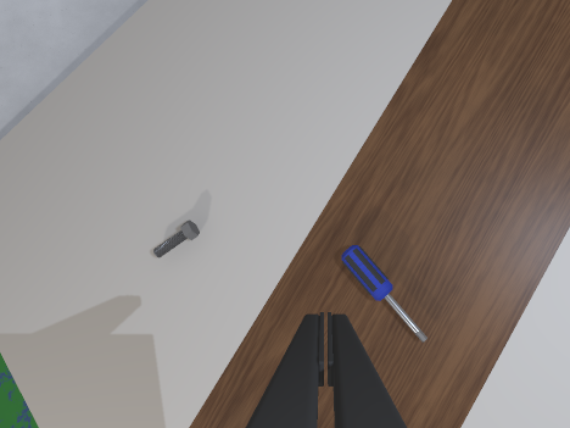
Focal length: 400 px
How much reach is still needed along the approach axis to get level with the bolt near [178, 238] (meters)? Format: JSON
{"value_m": 0.296}
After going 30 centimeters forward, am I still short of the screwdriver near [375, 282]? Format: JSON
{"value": false}
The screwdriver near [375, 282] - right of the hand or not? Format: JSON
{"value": true}
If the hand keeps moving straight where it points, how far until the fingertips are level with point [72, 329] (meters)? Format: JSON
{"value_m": 0.303}
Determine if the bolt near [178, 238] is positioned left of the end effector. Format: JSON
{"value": true}
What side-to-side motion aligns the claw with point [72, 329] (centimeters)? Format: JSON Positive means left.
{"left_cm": 28.2}
